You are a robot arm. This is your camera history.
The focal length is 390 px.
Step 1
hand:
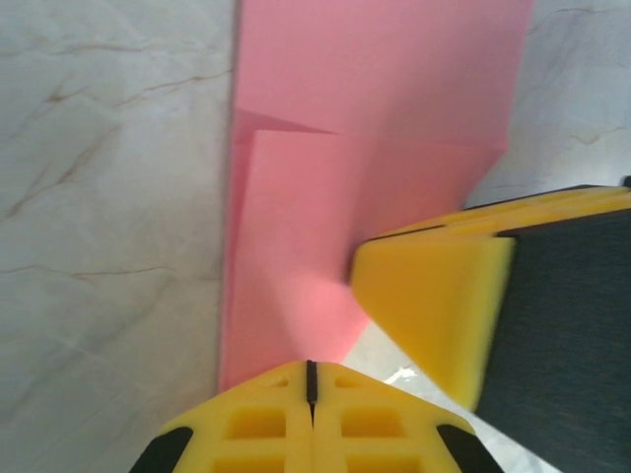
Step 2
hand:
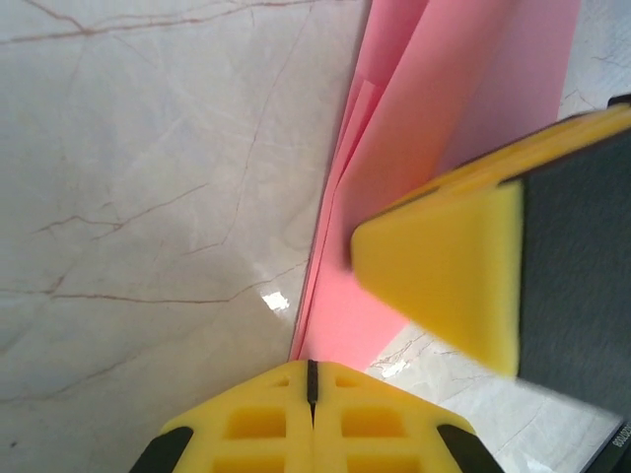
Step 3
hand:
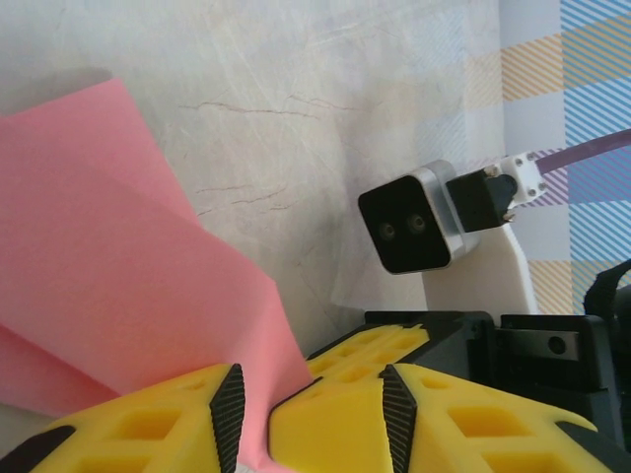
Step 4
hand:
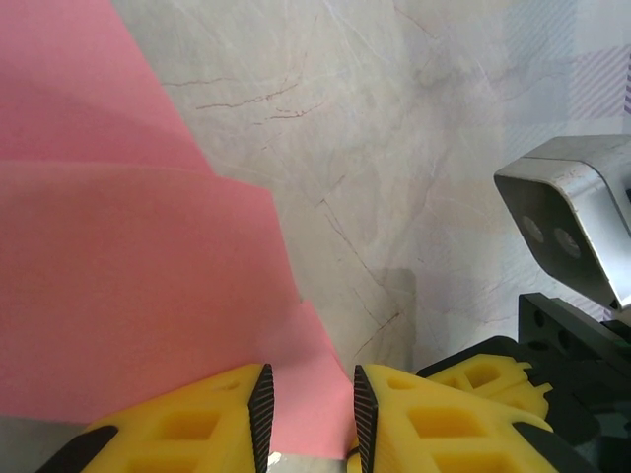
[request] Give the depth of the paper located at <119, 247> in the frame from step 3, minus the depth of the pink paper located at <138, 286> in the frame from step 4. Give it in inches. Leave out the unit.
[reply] 0.8
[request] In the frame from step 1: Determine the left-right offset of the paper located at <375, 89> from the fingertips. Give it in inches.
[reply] 0.6 to the right
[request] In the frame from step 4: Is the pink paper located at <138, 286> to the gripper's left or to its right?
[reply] left
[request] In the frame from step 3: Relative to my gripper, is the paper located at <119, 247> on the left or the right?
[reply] left
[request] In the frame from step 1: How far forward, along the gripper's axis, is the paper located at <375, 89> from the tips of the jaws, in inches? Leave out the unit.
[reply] 1.2
